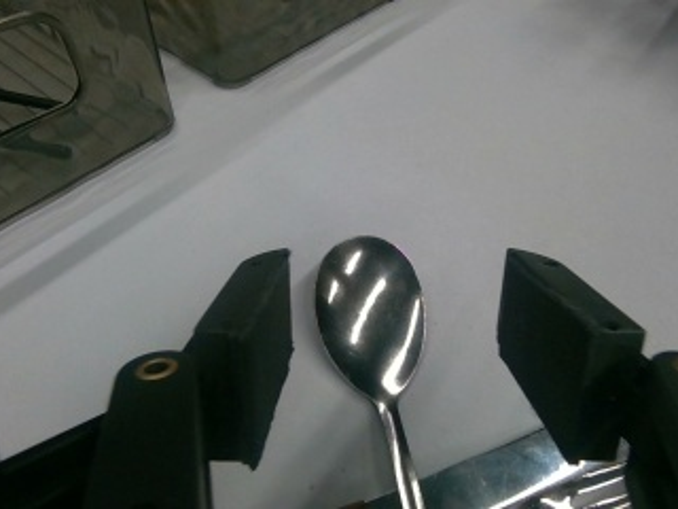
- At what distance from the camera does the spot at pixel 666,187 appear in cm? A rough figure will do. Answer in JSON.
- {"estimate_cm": 20}
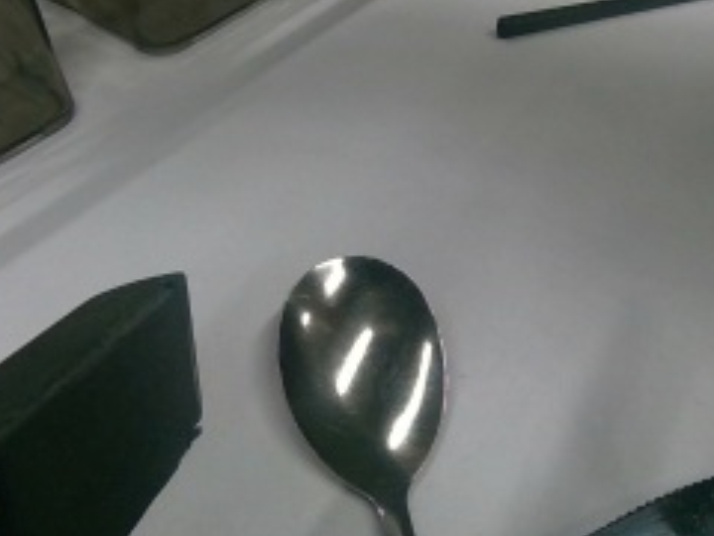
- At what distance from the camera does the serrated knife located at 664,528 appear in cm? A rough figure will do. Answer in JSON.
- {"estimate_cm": 12}
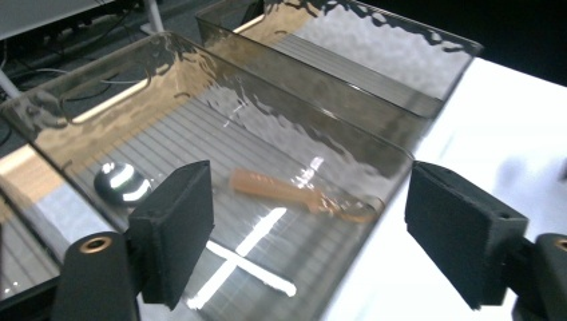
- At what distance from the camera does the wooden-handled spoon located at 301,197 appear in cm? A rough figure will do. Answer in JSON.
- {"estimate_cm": 25}
